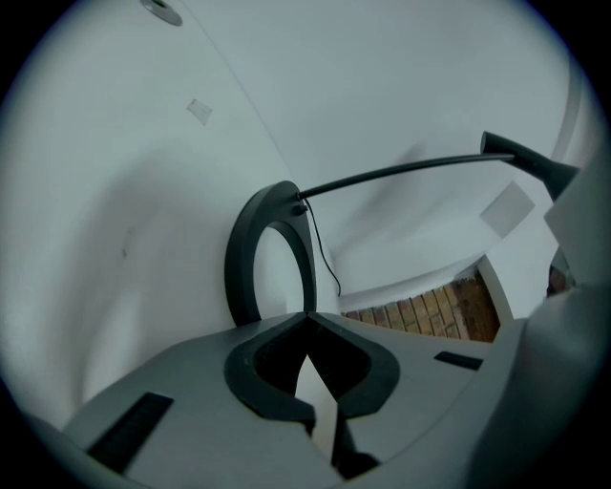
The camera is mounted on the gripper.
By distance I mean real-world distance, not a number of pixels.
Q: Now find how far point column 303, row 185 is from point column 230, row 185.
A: Around 21.1 centimetres
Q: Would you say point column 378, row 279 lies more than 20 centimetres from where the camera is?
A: Yes
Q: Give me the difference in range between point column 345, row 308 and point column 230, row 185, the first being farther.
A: Around 45.4 centimetres
